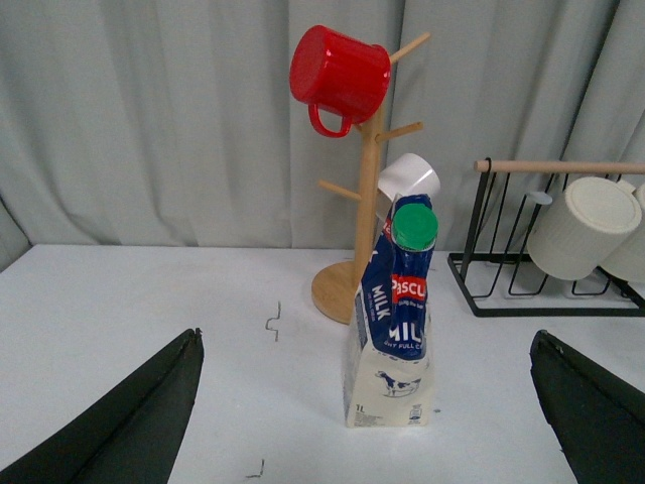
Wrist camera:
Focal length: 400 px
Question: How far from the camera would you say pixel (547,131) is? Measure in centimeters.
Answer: It's 50.6 cm away.

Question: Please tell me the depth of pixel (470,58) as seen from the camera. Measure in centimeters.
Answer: I'd say 45.2 cm.

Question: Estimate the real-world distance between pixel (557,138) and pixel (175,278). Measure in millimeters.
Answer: Roughly 547 mm in a straight line.

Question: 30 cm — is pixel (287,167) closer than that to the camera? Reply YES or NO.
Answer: NO

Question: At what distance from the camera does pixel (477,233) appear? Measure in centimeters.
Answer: I'd say 54.3 cm.

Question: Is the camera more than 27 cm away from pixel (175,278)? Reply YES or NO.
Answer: YES

